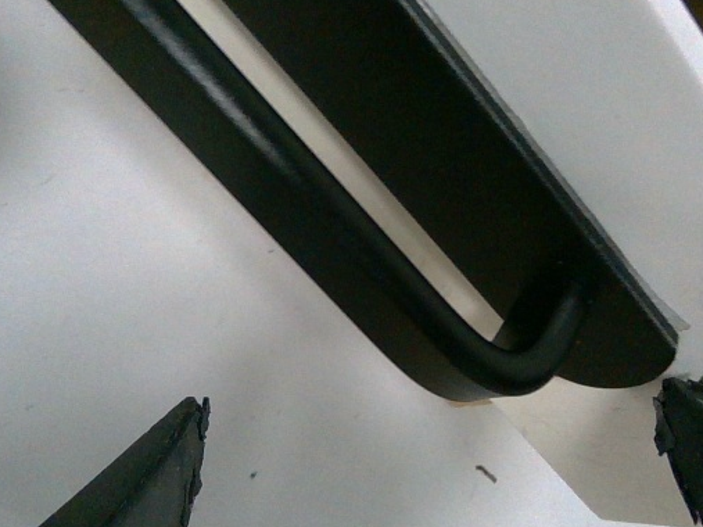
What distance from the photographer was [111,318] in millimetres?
212

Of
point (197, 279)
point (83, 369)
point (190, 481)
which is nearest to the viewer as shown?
point (190, 481)

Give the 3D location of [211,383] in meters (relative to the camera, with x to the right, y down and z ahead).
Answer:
(-0.057, 0.049, 0.223)

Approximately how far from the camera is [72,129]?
22.7 centimetres

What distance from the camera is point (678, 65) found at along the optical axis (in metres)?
0.071

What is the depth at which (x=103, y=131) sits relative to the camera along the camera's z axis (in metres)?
0.234

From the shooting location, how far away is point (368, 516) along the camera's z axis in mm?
241

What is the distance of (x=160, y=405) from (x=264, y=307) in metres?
0.061

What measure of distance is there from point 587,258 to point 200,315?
0.174 meters

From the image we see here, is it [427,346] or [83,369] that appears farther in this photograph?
[83,369]

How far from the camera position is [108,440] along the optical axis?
19.8 centimetres

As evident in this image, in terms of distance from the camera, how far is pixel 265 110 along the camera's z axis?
0.079 metres

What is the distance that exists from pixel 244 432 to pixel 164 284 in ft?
0.224

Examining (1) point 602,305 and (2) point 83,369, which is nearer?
(1) point 602,305

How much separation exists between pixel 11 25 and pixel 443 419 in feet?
0.857

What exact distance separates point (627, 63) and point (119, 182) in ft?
0.673

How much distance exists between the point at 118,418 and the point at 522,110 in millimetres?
181

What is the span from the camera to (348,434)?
24.8 centimetres

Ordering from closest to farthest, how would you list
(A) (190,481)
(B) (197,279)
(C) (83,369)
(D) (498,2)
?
1. (D) (498,2)
2. (A) (190,481)
3. (C) (83,369)
4. (B) (197,279)

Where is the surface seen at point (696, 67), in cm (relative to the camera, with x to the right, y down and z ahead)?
(4.5, -2.5, 7.1)

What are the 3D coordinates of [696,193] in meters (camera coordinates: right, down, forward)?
(0.052, -0.011, 0.082)

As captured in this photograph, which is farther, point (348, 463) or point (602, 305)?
point (348, 463)

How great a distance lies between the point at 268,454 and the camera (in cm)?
22.7
